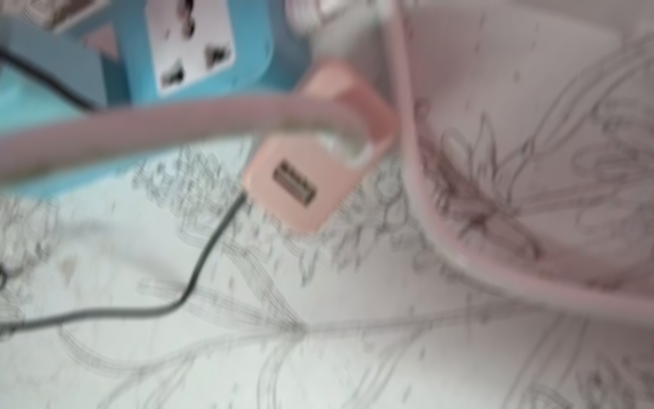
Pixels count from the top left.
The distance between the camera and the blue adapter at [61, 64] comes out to 6 in.
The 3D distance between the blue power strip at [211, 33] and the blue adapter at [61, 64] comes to 2 in.
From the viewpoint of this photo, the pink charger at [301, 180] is 5 in away.
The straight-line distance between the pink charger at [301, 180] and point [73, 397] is 7 in.
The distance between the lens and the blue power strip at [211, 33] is 7 in.
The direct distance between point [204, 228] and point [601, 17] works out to 6 in.
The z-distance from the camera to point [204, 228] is 8 in.
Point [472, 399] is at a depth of 6 in.
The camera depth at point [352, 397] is 7 in.
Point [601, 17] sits 6 in from the camera.
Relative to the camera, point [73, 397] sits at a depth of 9 in.
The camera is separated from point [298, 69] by 7 in.
